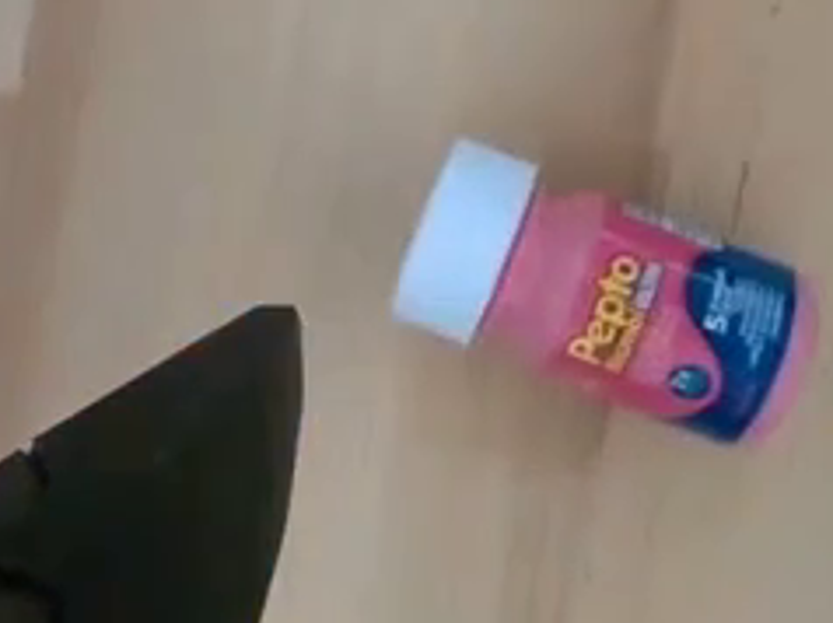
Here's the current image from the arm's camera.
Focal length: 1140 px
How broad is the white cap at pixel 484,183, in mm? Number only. 17
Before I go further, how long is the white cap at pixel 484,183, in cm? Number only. 3.7
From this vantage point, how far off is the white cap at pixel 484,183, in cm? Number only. 21.3
